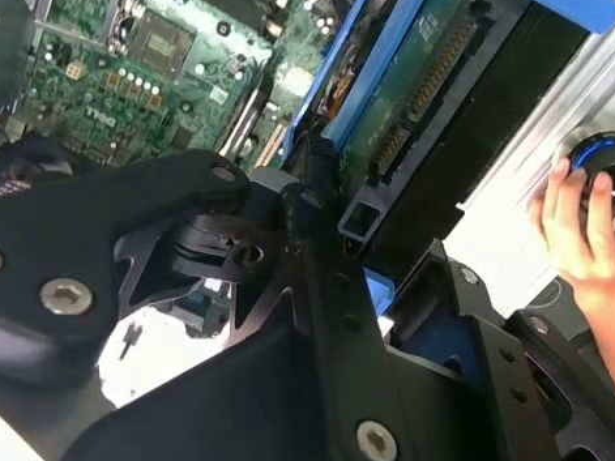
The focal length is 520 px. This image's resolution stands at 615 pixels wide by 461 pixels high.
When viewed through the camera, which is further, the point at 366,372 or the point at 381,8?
the point at 381,8

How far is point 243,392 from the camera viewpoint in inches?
2.81

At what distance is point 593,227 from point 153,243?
41.8 cm

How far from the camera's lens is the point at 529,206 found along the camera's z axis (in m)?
0.501

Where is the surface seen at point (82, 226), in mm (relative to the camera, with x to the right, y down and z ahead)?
(-34, -1, 79)

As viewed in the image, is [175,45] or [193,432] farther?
[175,45]

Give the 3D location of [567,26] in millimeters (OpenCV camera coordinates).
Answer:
(47, -37, 90)

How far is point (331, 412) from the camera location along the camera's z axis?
64mm

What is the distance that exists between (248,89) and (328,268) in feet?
1.189

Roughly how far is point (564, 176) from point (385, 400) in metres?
0.438

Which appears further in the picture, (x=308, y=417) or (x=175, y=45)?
(x=175, y=45)

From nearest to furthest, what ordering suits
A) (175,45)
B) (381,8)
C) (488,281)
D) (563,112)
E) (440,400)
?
(440,400) → (381,8) → (175,45) → (563,112) → (488,281)

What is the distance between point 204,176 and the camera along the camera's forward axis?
0.105 meters

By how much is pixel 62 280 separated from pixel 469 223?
1.594 ft

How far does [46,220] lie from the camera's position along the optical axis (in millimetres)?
77

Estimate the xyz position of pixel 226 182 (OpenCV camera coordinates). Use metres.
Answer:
(-0.017, -0.010, 0.108)

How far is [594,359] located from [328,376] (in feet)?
2.307

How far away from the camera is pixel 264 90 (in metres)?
0.427

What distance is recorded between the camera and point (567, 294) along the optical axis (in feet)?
5.230

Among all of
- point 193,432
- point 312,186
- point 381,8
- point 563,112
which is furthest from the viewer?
point 563,112

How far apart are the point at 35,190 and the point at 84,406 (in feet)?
0.113

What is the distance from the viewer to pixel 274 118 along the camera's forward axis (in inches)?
17.41

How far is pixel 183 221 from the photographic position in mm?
101
